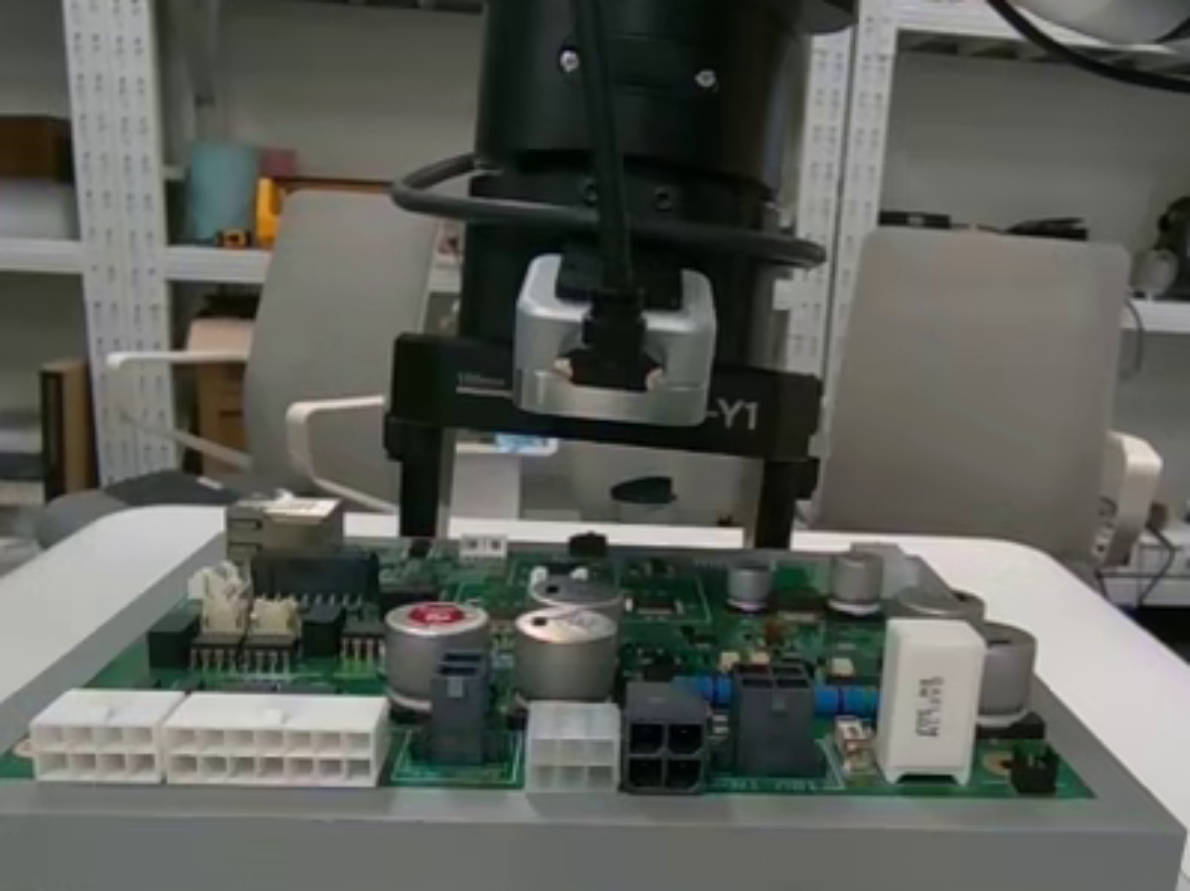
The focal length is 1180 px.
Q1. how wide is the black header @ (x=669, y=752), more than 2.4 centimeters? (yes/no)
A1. No.

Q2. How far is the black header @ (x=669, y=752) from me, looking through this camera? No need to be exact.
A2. Around 18 centimeters.

